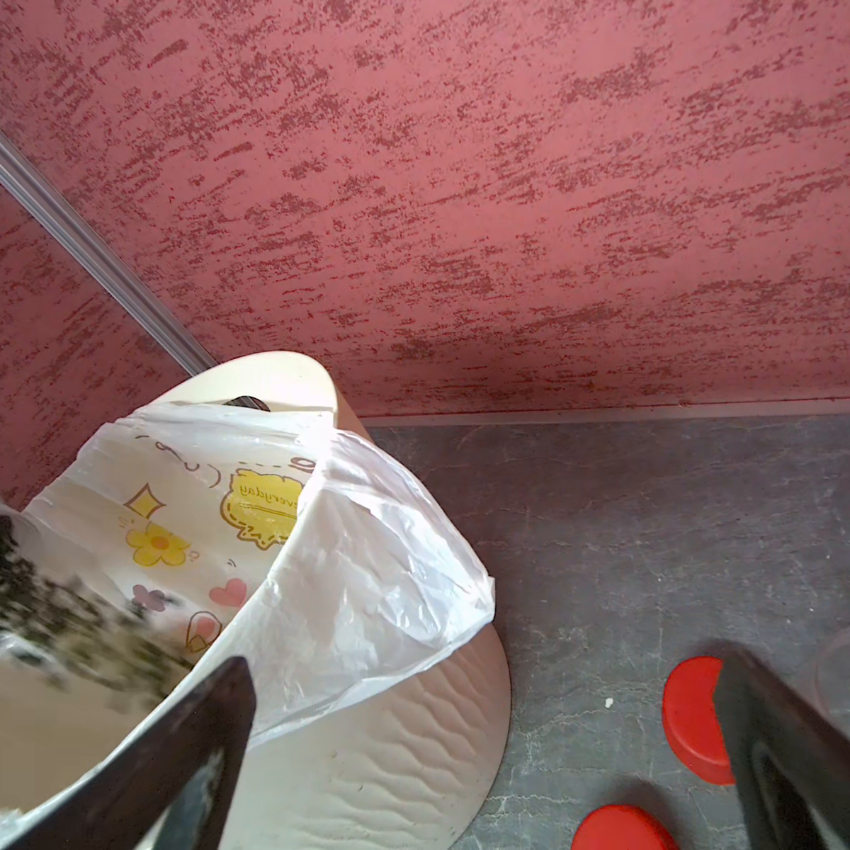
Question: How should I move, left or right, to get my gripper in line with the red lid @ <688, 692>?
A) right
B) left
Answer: A

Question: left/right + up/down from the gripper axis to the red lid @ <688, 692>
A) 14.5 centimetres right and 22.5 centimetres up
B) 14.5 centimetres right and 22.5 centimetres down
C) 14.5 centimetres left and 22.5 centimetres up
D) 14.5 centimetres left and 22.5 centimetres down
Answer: B

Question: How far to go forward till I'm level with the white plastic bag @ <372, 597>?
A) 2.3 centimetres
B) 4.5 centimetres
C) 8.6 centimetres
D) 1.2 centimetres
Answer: C

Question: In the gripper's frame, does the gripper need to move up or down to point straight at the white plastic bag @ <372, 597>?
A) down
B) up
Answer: A

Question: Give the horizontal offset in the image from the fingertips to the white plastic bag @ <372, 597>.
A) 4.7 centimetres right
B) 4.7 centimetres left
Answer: B

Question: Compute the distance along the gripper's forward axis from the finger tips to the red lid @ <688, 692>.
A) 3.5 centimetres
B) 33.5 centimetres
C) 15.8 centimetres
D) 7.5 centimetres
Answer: C

